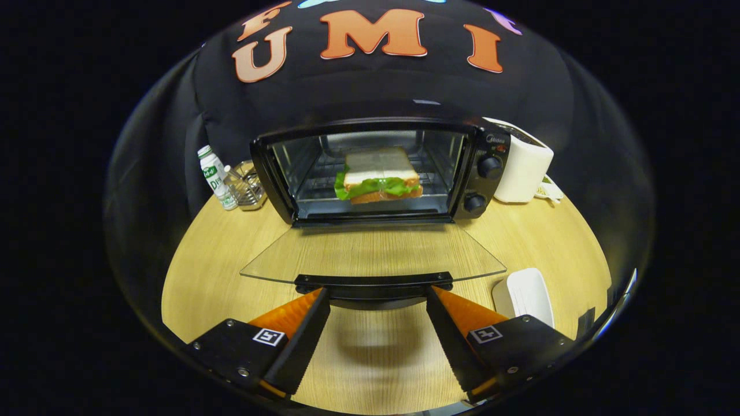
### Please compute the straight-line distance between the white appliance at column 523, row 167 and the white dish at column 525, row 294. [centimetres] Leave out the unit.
25.6

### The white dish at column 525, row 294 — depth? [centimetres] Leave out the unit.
15.9

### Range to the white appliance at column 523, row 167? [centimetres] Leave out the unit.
26.3

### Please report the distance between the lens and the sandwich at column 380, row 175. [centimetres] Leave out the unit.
22.0

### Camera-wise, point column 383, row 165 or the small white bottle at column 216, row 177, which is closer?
point column 383, row 165

